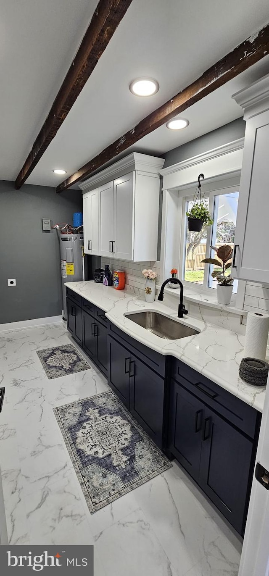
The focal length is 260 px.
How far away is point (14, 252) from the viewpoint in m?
4.14

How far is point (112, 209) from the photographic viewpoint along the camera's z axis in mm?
2959

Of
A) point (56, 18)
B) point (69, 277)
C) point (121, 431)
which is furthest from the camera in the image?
point (69, 277)

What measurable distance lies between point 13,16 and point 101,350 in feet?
8.18

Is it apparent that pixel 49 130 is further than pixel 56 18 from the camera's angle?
Yes

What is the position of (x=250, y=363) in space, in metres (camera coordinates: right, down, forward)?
(0.61, 0.40, 1.34)

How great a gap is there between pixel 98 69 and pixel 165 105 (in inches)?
19.1

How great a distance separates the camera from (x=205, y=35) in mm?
1094

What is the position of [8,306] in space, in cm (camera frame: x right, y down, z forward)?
(-208, 30, 423)

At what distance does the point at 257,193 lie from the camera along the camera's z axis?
132 cm

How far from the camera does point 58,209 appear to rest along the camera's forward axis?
4.38 metres

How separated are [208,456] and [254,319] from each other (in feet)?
2.64

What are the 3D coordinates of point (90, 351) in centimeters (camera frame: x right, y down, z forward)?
(-54, 78, 313)

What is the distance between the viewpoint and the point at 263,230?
130 centimetres

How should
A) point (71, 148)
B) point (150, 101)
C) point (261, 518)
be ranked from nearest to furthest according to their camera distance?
1. point (261, 518)
2. point (150, 101)
3. point (71, 148)

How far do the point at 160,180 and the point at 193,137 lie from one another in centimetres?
57

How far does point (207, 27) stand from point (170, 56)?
0.70ft

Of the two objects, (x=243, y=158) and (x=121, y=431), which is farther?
(x=121, y=431)

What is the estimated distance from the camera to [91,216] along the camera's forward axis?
358 cm

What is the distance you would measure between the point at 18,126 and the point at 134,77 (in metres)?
1.16

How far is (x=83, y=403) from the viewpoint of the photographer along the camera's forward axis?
7.97 ft

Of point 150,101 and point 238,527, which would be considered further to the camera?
point 150,101

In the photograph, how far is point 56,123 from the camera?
179 cm
